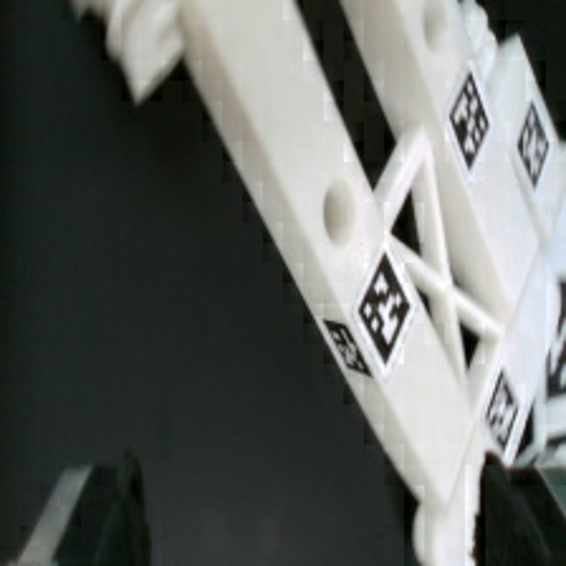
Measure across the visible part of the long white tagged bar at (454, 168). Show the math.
Actual span ~ 15.1 cm
Endpoints: (291, 270), (546, 111)
Span in pixels = sqrt((546 - 291)**2 + (270 - 111)**2) = 301 px
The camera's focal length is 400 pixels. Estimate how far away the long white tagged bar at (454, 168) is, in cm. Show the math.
Depth = focal length * actual span / span in pixels = 400 * 15.1 / 301 = 20.1 cm
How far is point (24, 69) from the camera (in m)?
0.140
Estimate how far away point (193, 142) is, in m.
0.166
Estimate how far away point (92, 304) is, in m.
0.150
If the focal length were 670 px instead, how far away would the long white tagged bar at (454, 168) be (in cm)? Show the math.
Depth = focal length * actual span / span in pixels = 670 * 15.1 / 301 = 33.6 cm
